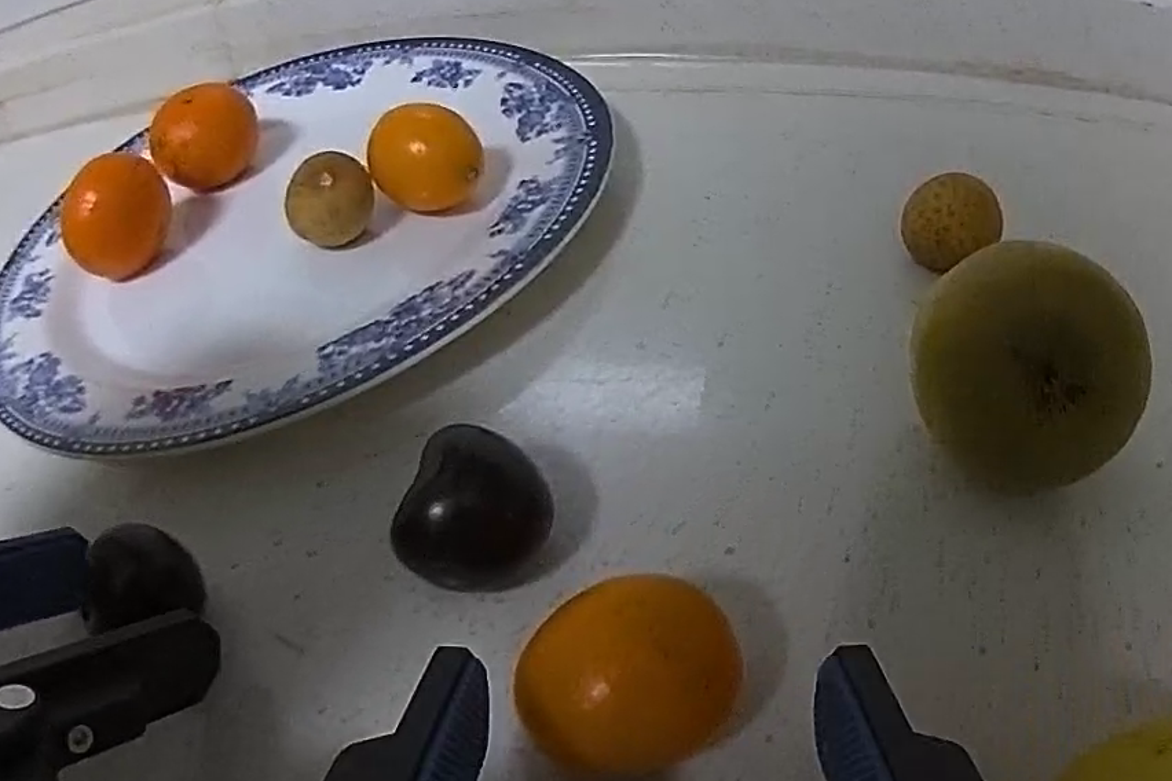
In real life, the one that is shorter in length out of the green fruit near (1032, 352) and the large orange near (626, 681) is the large orange.
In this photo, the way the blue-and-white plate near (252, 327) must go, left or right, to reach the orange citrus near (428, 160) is right.
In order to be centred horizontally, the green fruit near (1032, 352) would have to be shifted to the left.
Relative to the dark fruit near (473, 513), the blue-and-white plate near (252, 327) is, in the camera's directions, 7.7 cm to the left, 4.2 cm up and 6.7 cm forward.
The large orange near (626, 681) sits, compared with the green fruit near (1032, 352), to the left in the photo.
